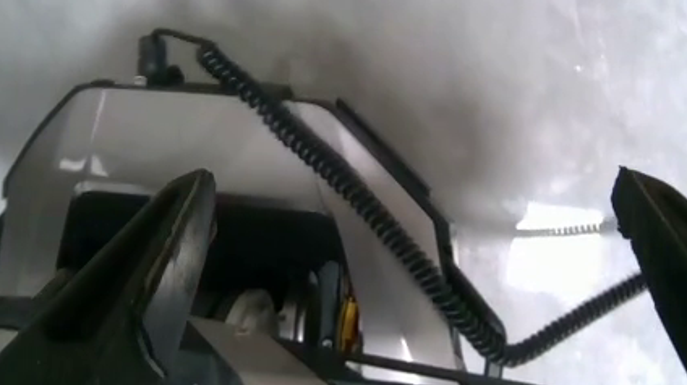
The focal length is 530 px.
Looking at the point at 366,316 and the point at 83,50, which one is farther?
the point at 83,50

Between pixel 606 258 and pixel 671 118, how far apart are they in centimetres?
18.7

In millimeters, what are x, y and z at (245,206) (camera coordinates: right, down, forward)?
(-86, 12, 479)

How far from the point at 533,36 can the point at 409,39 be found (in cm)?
14.9

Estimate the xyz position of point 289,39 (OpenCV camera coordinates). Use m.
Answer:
(-0.068, -0.196, 0.683)

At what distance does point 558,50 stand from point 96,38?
0.598m

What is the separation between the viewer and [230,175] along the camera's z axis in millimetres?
475

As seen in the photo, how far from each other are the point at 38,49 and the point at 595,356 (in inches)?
34.12

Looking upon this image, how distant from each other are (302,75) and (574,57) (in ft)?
1.102

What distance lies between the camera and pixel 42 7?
74.2cm

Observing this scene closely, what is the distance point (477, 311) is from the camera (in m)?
0.472

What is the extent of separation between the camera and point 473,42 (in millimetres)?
635

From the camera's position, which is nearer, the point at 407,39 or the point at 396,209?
the point at 396,209

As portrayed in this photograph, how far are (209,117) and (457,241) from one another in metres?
0.368

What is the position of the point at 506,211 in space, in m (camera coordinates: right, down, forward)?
(0.209, 0.023, 0.668)

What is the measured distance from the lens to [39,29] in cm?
74.8

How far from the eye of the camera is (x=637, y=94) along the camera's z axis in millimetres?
606

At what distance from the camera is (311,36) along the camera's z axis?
2.217ft

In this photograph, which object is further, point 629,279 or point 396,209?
point 629,279

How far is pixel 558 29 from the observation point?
613 mm

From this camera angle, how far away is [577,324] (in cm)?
67.7
